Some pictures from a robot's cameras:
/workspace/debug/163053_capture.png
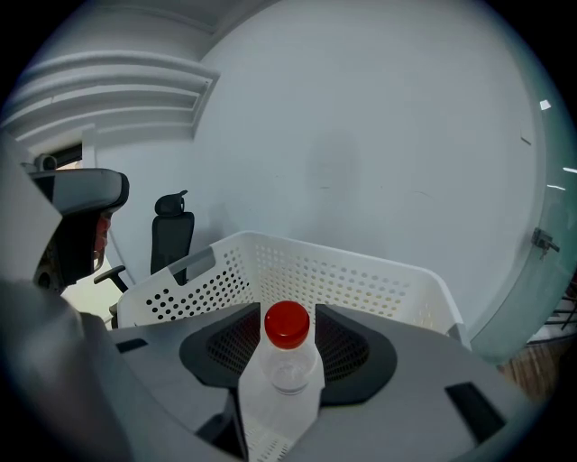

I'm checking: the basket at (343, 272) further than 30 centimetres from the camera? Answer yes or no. no
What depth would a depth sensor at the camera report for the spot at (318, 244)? 76.1 centimetres or so.
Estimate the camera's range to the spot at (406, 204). Roughly 46.6 centimetres from the viewpoint.
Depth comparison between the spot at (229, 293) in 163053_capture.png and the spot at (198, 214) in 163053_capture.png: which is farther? It's the spot at (198, 214) in 163053_capture.png.
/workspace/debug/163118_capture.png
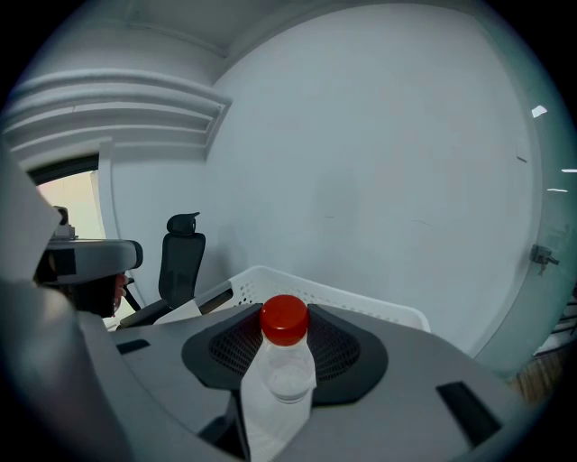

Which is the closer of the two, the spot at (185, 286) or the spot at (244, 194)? It looks like the spot at (185, 286) is nearer.
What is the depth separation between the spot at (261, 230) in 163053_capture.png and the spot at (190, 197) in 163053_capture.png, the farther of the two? About 23.3 centimetres.
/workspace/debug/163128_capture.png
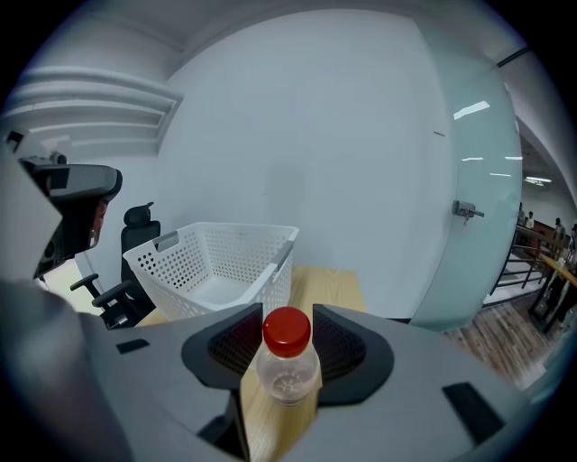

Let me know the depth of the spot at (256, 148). It's about 73.8 centimetres away.
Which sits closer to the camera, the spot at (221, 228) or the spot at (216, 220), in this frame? It looks like the spot at (221, 228) is nearer.
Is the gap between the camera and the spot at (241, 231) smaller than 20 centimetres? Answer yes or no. no
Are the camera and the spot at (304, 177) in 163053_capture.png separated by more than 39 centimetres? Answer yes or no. yes
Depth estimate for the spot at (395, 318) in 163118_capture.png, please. The spot at (395, 318) in 163118_capture.png sits about 17.6 centimetres away.
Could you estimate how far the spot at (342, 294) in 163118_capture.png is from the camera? The camera is 22.4 centimetres from the spot at (342, 294) in 163118_capture.png.
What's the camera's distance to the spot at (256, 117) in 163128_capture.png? I'd estimate 66.7 centimetres.
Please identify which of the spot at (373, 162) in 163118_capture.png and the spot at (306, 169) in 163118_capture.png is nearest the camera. The spot at (373, 162) in 163118_capture.png is nearer.
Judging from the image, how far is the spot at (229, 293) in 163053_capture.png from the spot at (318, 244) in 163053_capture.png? That's roughly 58.4 centimetres.
